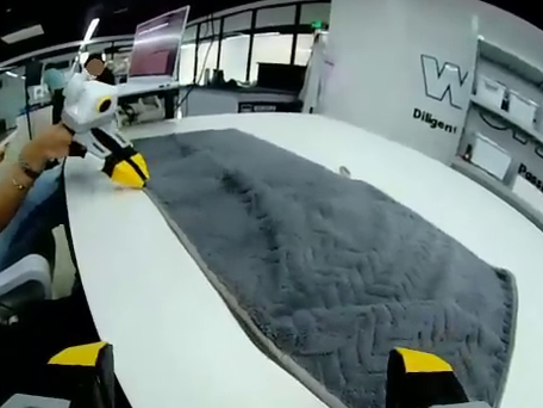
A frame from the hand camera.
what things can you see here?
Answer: there's a grey fluffy cloth, a white table, a white and yellow hand-held gripper, a laptop, a person's arm, shelves with white bins and some lettering on the wall.
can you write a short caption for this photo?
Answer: a hand-held gripper reaches toward the edge of a fluffy grey cloth spread on a white table in an office.
Guess how far the point at [185, 344] is from the lens. Give it in cm. Answer in JSON.
Answer: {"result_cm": 13.9}
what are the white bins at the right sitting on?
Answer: shelves on the wall
